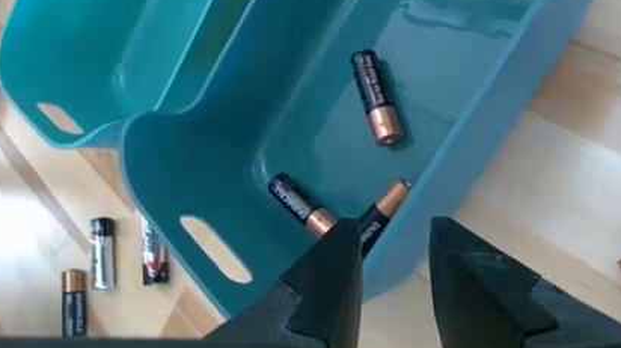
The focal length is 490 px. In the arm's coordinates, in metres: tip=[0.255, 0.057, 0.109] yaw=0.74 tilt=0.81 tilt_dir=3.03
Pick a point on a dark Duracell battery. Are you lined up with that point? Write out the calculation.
Dark Duracell battery: pixel (73, 276)
Going straight down, the gripper lands at: (525, 253)
Error right in the picture ≈ -0.311 m
Error up in the picture ≈ -0.014 m
Picture right, in the arm's axes = (cos(yaw), sin(yaw)) = (cos(0.74), sin(0.74)) = (0.738, 0.674)
Picture up, in the arm's axes = (-sin(yaw), cos(yaw)) = (-0.674, 0.738)
Move = error right · picture right + error up · picture up = -0.311 · (0.738, 0.674) + (-0.014) · (-0.674, 0.738) = (-0.220, -0.220) m
Goal = tip + move = (0.255, 0.057) + (-0.220, -0.220) = (0.035, -0.163) m
Distance to move = √((-0.220)² + (-0.220)²) = 0.311 m
Lined up (within 0.02 m)? 0.311 ≥ 0.02, so no
